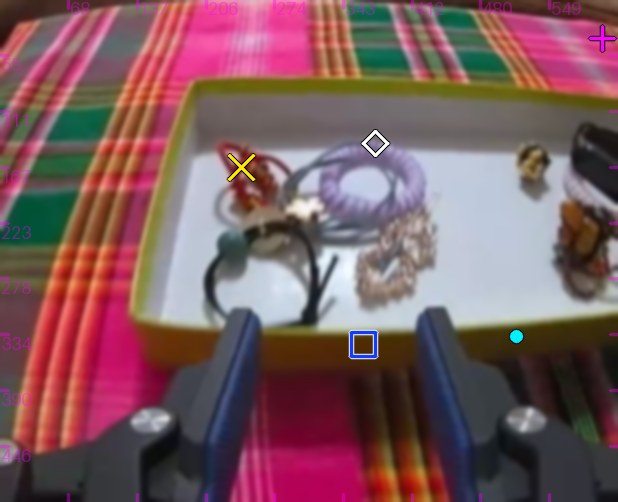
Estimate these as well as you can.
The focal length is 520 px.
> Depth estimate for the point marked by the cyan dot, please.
The point marked by the cyan dot is at a depth of 17.2 cm.
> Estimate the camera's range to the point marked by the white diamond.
Measured from the camera, the point marked by the white diamond is 26.2 cm away.
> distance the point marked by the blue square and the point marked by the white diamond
In the real scene, the point marked by the blue square and the point marked by the white diamond are separated by 12.8 cm, point to point.
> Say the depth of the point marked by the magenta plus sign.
In this image, the depth of the point marked by the magenta plus sign is roughly 39.8 cm.
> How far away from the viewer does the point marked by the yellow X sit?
The range from the camera to the point marked by the yellow X is 23.5 cm.
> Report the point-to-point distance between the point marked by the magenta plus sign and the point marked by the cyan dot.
A string stretched from the point marked by the magenta plus sign to the point marked by the cyan dot would measure 37.7 cm.
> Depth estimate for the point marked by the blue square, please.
The camera is separated from the point marked by the blue square by 16.9 cm.
